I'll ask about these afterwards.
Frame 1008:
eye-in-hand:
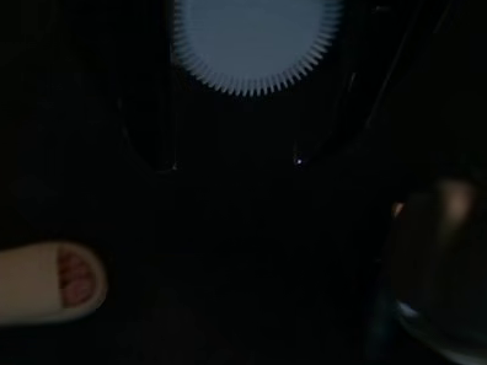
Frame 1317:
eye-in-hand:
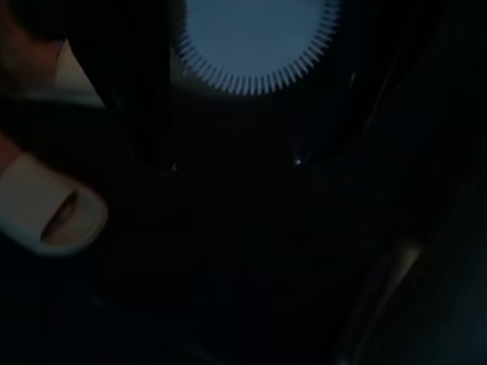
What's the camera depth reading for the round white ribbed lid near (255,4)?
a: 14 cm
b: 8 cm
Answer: b
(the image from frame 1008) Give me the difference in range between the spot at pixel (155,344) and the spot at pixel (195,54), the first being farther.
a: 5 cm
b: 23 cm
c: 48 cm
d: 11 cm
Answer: c
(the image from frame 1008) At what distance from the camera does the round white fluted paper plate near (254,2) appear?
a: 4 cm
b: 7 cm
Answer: b
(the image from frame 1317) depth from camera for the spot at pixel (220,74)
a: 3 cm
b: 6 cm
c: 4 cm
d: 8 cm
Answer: d
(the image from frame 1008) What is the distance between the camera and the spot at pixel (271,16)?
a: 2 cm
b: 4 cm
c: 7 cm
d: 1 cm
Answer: c
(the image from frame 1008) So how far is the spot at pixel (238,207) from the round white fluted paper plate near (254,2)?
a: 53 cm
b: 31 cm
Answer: a
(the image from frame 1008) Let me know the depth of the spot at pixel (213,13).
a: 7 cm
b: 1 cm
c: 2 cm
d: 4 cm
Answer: a
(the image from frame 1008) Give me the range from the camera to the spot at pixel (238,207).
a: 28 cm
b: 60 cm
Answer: b
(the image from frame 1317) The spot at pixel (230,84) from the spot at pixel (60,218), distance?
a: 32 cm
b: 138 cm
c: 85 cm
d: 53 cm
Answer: d
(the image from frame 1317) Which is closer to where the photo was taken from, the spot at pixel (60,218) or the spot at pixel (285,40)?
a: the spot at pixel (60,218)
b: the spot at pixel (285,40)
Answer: b
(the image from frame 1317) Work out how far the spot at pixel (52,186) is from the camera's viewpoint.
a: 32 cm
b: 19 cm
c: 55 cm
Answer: c
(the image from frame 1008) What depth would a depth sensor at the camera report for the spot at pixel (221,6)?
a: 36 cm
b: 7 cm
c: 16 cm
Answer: b
